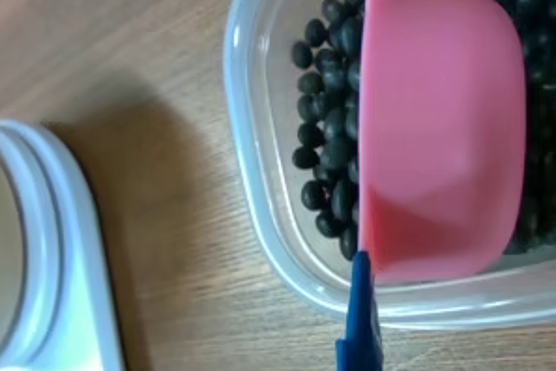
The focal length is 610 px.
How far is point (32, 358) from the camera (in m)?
0.34
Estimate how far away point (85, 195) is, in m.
0.33
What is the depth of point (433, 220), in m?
0.13
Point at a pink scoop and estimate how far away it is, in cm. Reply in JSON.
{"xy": [440, 70], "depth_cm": 12.7}
